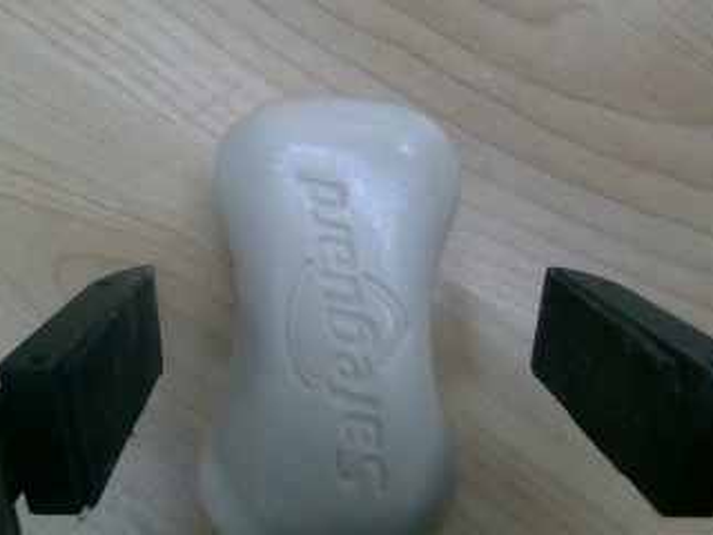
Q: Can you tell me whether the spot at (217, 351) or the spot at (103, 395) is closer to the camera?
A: The spot at (103, 395).
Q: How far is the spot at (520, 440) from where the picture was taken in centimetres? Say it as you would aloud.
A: Twelve centimetres.
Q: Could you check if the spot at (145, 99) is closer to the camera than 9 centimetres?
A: No.
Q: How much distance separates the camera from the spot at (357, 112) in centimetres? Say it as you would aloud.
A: Nine centimetres.
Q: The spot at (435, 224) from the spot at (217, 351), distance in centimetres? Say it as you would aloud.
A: Six centimetres.
